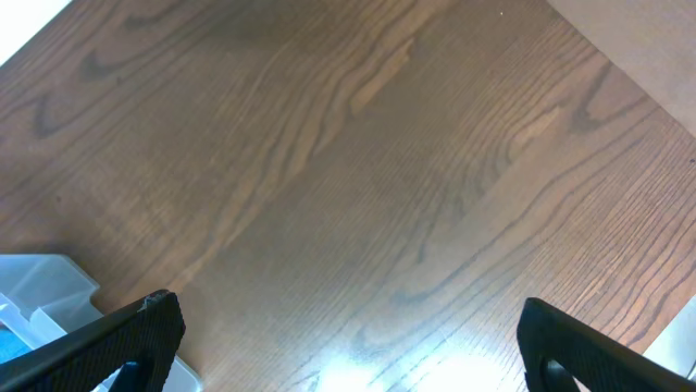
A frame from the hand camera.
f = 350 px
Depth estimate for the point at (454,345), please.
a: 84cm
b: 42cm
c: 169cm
b
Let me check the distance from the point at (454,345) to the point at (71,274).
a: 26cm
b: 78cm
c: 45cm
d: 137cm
c
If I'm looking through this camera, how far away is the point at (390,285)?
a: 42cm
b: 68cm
a
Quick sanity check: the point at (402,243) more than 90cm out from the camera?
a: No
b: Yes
a
